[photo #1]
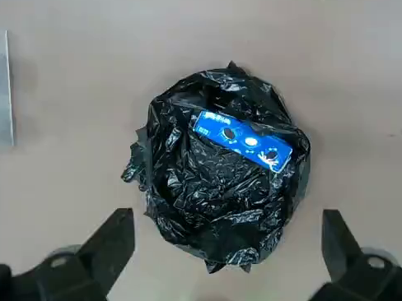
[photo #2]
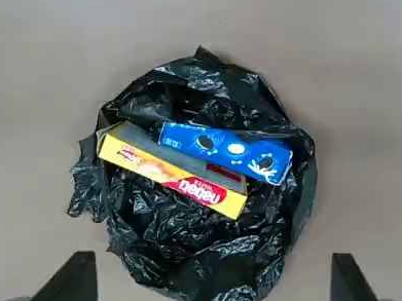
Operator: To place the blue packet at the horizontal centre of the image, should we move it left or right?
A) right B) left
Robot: B
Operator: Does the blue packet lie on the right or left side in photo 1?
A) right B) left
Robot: A
